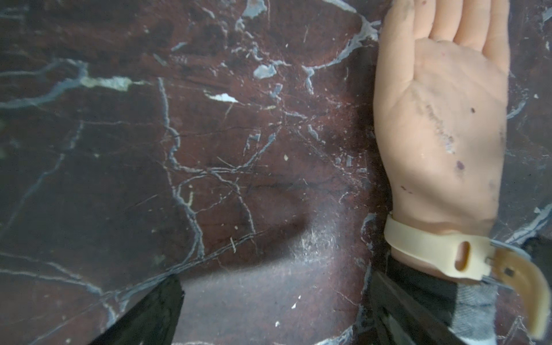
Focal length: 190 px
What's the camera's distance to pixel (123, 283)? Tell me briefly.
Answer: Roughly 10.3 cm.
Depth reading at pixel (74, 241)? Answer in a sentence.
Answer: I'd estimate 9.6 cm.
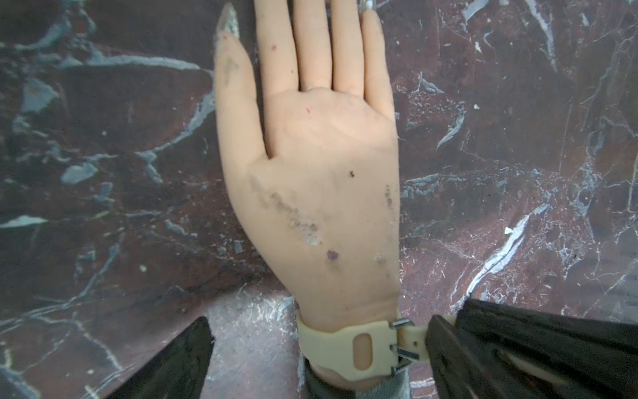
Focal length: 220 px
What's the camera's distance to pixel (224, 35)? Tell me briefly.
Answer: Roughly 8.6 cm.
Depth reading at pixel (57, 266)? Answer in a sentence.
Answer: I'd estimate 9.8 cm.
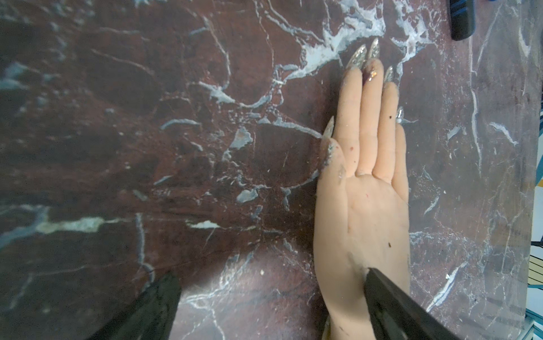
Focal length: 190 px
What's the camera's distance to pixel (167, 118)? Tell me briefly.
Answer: Roughly 9.4 cm.
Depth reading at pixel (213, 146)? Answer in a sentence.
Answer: I'd estimate 10.4 cm.
